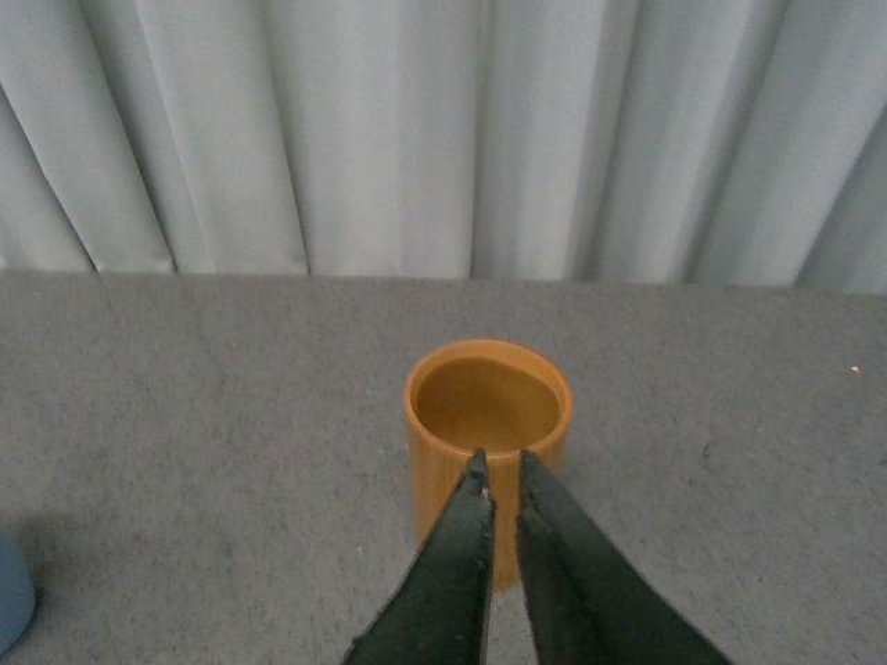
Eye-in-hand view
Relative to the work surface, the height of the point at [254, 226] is 6.7cm.
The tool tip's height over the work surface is 24.4cm.
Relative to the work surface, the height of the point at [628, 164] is 11.9cm.
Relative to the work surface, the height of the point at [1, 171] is 11.9cm.
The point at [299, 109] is 17.2cm above the work surface.
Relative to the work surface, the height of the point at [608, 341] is 0.0cm.
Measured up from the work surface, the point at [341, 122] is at 16.4cm.
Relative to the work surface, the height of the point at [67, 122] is 16.9cm.
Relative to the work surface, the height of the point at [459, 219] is 7.2cm.
